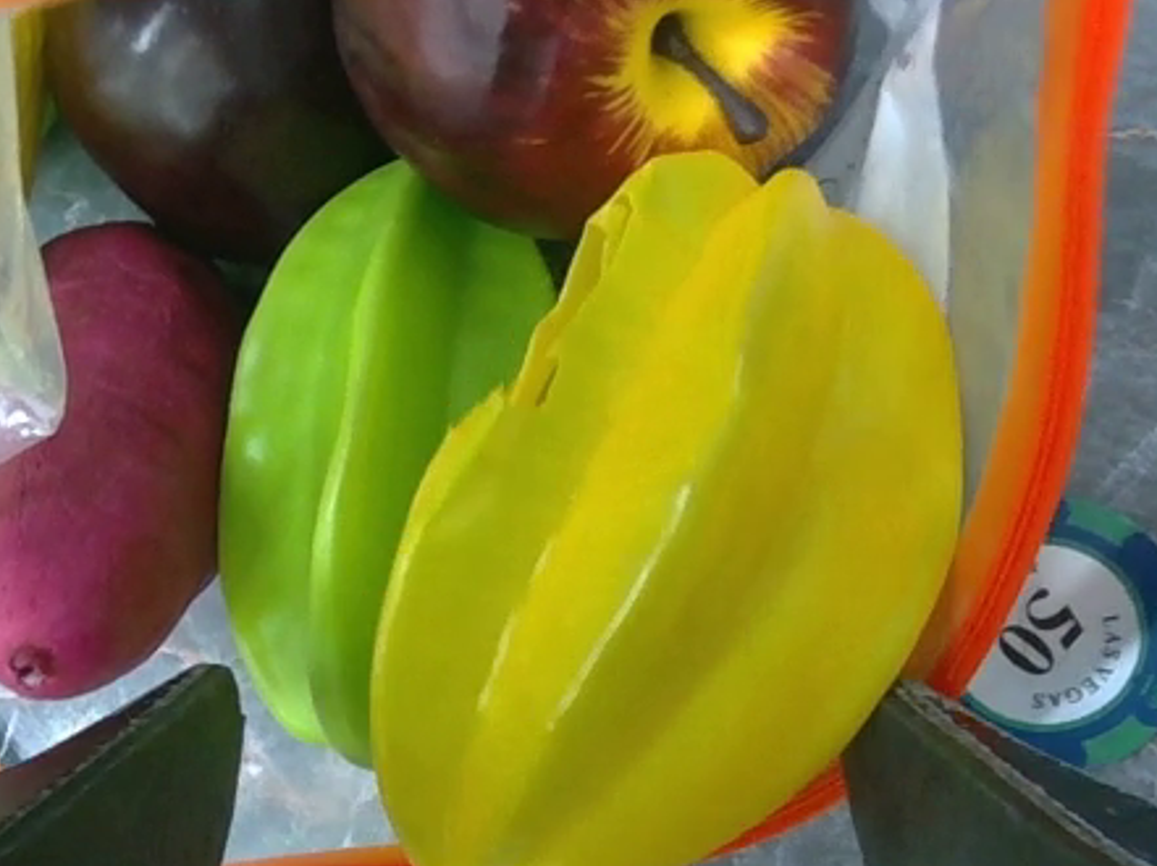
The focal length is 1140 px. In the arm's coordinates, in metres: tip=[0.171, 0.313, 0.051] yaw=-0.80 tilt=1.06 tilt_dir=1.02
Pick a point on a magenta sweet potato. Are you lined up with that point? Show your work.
Magenta sweet potato: at (87, 539)
Where the gripper would land if lowered straight down: (538, 684)
Gap right in the image ≈ -0.052 m
Gap up in the image ≈ 0.018 m
Image right, in the arm's axes = (cos(yaw), sin(yaw)) = (cos(-0.80), sin(-0.80)) = (0.697, -0.717)
Image up, in the arm's axes = (-sin(yaw), cos(yaw)) = (0.717, 0.697)
Move = gap right × image right + gap up × image up = -0.052 × (0.697, -0.717) + 0.018 × (0.717, 0.697) = (-0.023, 0.050) m
Target = tip + move = (0.171, 0.313) + (-0.023, 0.050) = (0.148, 0.363) m
Length of the move = √((-0.023)² + 0.050²) = 0.055 m
Lined up (within 0.02 m)? 0.055 ≥ 0.02, so no
